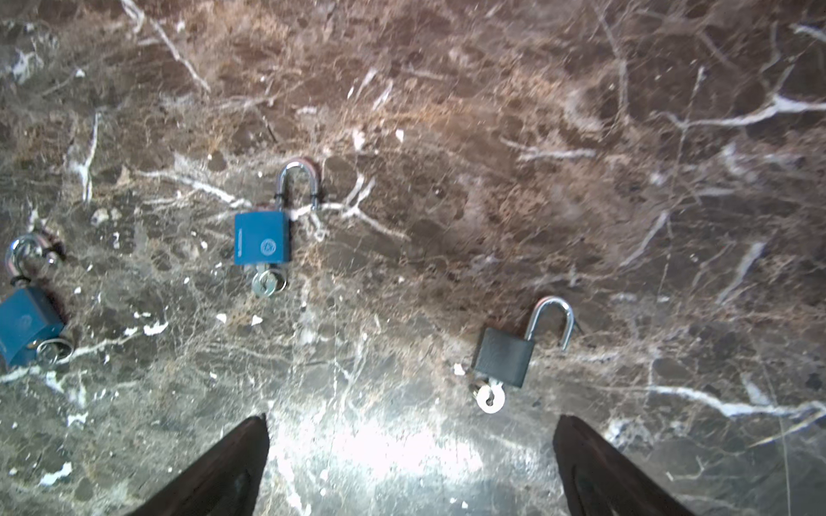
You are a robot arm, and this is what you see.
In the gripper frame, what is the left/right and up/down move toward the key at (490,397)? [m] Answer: Move 0.052 m right and 0.062 m down.
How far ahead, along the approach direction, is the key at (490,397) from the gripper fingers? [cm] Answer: Roughly 6.5 cm.
